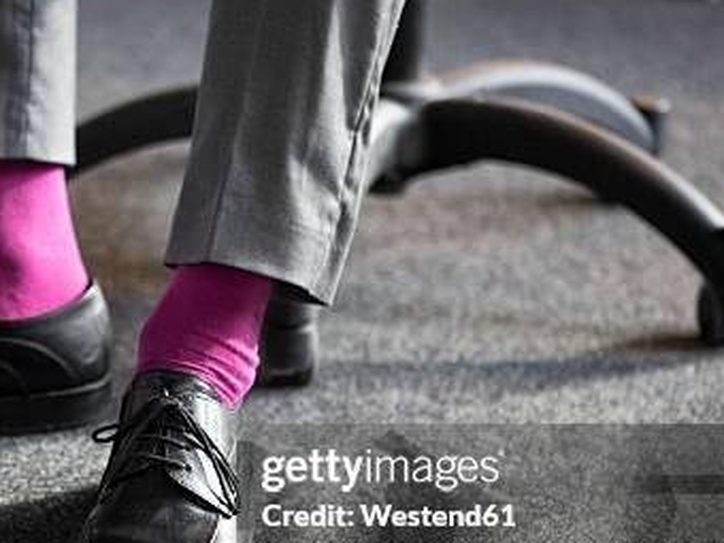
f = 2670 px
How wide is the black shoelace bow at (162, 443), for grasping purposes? 0.08 meters.
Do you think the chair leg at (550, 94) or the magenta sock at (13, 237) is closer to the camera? The magenta sock.
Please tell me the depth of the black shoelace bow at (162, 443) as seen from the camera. 1.53 meters.
